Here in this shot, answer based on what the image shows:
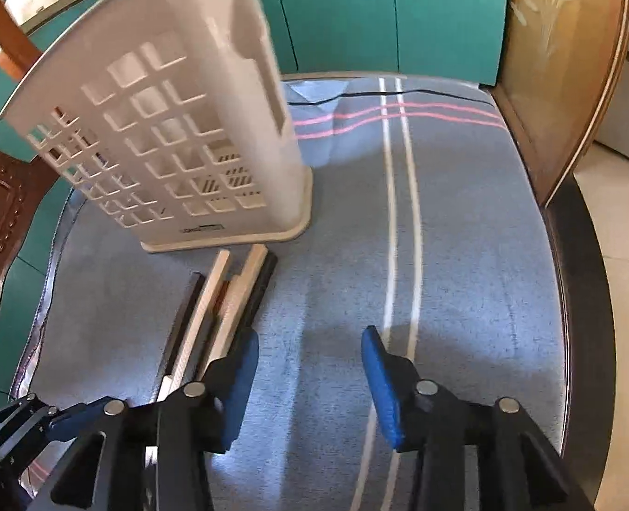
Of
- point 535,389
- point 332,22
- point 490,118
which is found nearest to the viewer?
point 535,389

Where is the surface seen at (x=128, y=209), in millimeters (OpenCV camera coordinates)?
(-121, -31, 157)

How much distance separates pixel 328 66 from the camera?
3.209 feet

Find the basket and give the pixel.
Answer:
(168, 147)

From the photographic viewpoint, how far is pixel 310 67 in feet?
3.25

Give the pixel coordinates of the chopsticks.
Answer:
(224, 305)

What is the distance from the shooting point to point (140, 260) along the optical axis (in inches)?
7.99

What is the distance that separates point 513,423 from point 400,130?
0.21 metres

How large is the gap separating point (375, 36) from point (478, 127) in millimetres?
941

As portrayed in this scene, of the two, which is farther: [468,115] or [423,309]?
[468,115]

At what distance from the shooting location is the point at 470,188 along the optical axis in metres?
0.18

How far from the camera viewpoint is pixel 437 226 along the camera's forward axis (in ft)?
0.55

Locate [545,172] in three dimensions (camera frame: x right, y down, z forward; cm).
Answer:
(60.8, -22.3, 54.6)

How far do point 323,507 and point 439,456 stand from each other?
10.6 cm

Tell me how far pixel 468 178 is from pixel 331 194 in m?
0.10

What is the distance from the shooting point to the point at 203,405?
0.234 ft

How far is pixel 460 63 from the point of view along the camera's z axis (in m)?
0.83

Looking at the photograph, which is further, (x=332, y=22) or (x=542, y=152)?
(x=332, y=22)

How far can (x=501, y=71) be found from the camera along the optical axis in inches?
28.44
